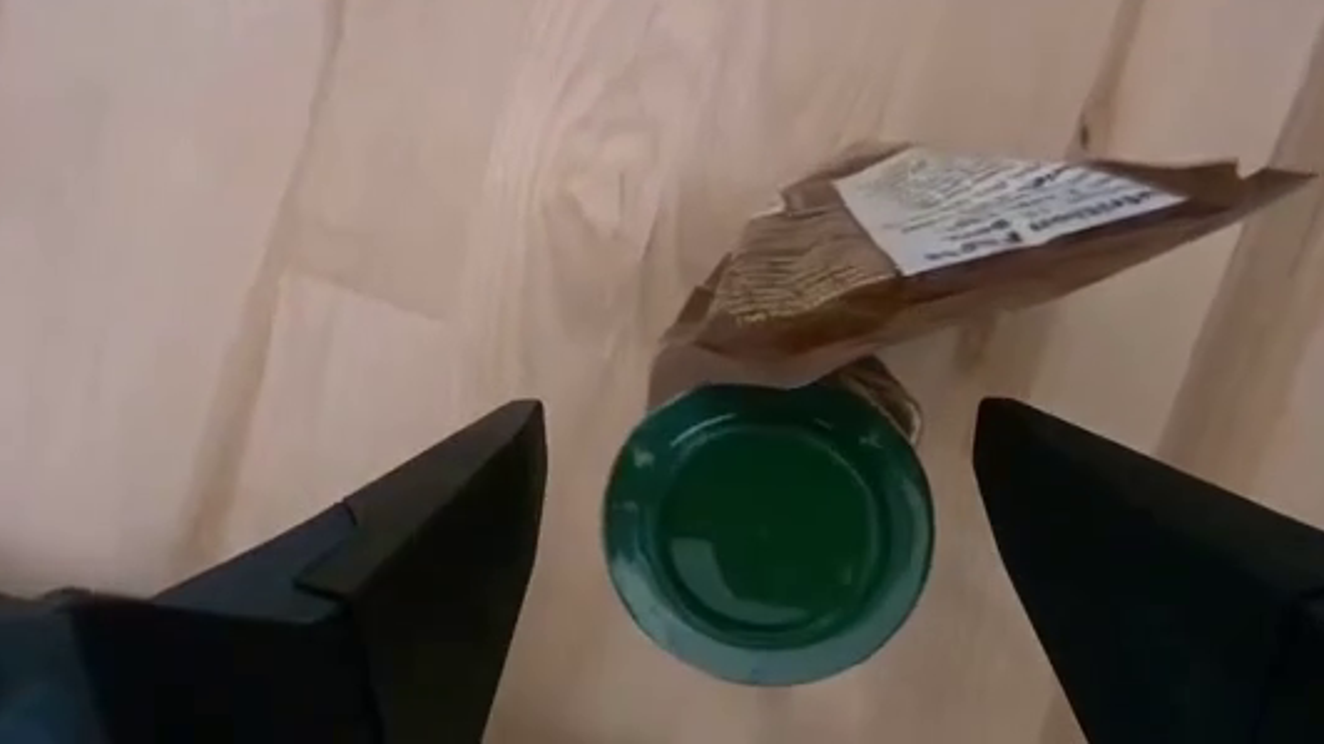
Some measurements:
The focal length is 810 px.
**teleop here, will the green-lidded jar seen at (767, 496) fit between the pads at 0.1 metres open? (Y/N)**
Y.

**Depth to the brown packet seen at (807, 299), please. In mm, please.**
105 millimetres.

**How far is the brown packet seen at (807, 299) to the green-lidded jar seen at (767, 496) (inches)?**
1.0 inches.

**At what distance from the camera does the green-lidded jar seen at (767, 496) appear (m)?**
0.100 metres.

